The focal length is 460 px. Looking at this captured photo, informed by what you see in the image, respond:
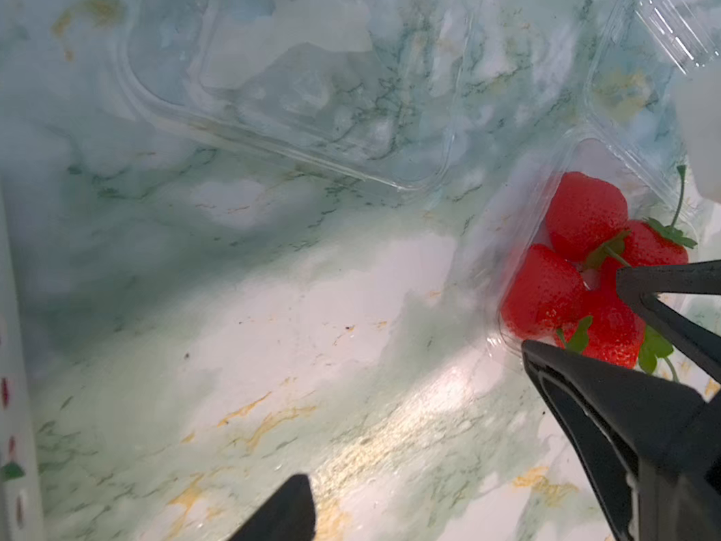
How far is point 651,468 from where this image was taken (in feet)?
0.32

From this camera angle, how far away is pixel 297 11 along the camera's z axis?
180mm

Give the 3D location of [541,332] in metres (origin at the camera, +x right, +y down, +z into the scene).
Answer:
(0.079, 0.025, 0.189)

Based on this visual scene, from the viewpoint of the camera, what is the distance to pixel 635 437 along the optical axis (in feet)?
0.34

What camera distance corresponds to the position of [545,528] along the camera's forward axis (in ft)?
0.73

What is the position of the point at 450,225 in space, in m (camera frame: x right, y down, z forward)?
(0.041, -0.019, 0.201)

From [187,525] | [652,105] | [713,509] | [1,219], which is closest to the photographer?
[713,509]

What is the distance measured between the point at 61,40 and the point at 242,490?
150 millimetres

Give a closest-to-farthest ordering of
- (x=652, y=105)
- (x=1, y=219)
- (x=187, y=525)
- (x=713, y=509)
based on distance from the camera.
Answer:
(x=713, y=509), (x=1, y=219), (x=187, y=525), (x=652, y=105)

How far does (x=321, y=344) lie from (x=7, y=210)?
10.0 cm

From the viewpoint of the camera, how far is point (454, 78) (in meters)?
0.20

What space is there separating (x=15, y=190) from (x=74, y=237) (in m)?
0.02

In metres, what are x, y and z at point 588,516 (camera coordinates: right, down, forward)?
(0.122, 0.124, 0.231)

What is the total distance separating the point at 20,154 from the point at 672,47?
298 millimetres

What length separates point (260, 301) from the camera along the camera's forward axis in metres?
0.18

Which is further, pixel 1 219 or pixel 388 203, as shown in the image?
pixel 388 203

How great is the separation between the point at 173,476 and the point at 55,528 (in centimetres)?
3.1

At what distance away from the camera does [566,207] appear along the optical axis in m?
0.20

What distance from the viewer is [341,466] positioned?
19.7 cm

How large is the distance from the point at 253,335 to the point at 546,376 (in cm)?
10.7

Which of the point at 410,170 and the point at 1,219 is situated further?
the point at 410,170

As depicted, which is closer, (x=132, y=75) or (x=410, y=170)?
(x=132, y=75)

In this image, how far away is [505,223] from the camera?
208 mm
